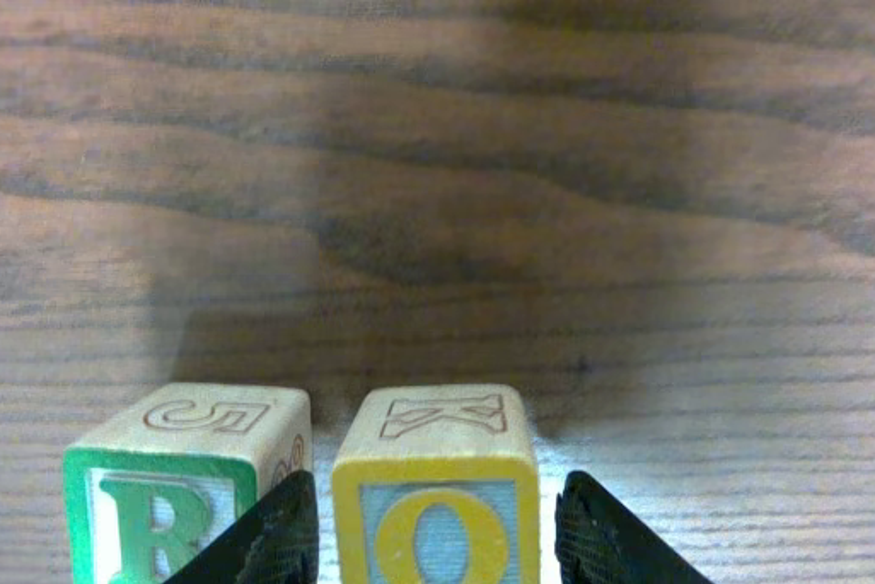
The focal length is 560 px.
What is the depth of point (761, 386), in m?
0.104
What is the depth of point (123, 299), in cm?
10.7
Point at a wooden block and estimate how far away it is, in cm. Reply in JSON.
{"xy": [437, 467], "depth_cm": 7.8}
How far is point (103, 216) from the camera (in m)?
0.105
